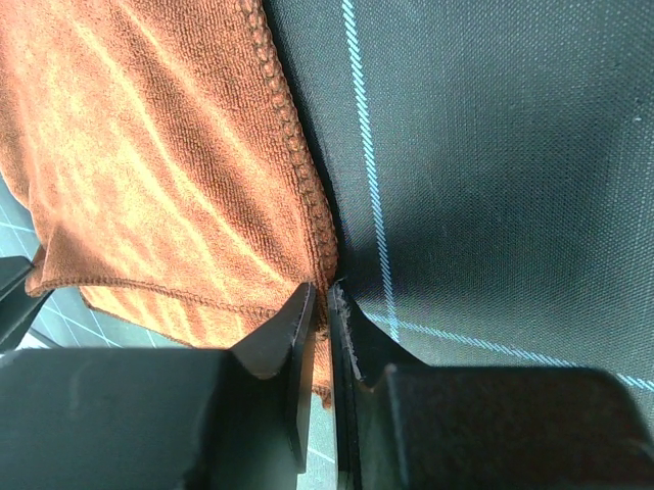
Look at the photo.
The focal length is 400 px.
> Compare the surface at <453, 231> with the surface at <282, 336>: which one is closer to the camera?
surface at <282, 336>
> What's the depth of the surface at <585, 146> in this frame? I need it in centimetres. Leave out the unit.
8.7
> What's the z-distance of the surface at <7, 308> from the camera? I need it in centimetres. Leave out the unit.
28.8
